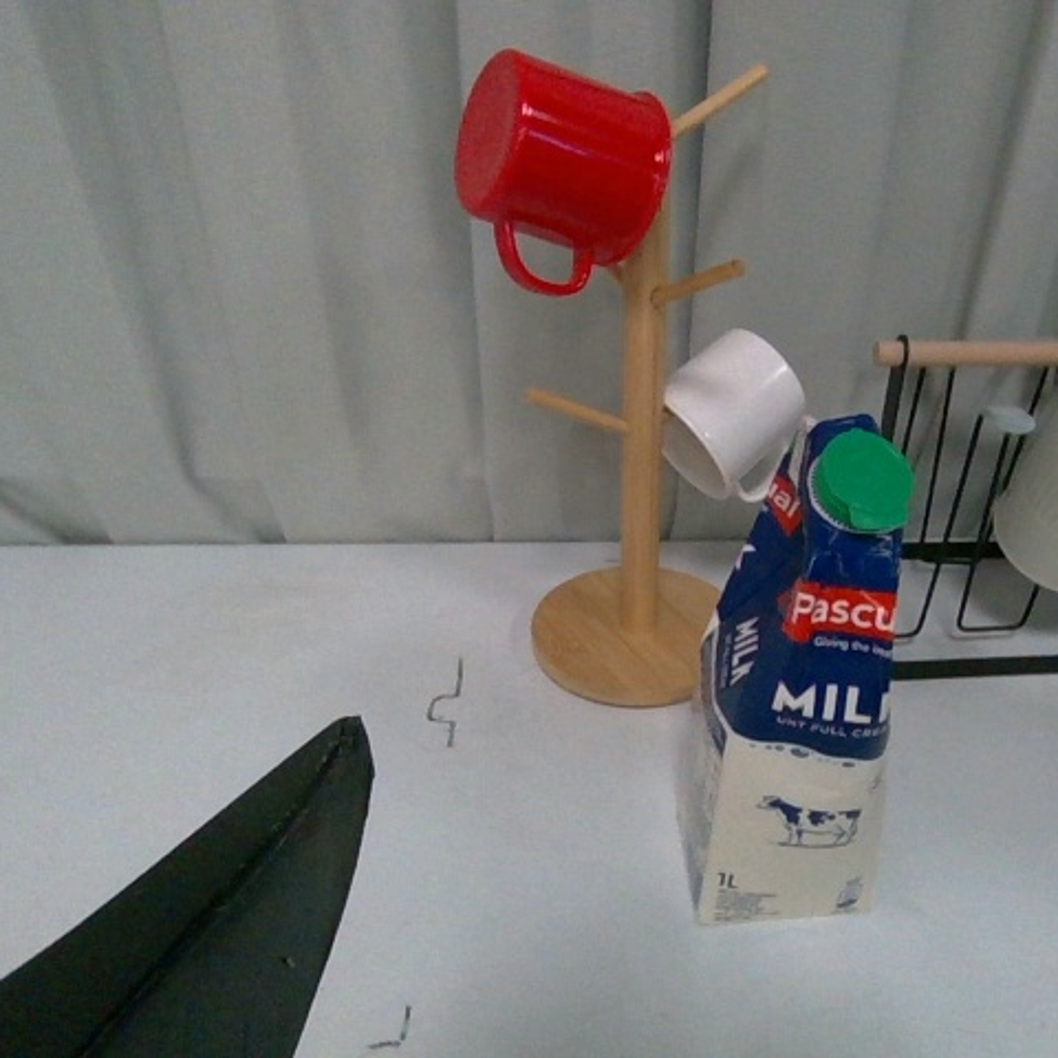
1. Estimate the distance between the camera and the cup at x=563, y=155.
Looks like 34.1 centimeters.
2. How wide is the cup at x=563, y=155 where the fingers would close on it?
Around 8.8 centimeters, I'd say.
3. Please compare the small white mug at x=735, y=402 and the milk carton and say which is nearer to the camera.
The milk carton, I think.
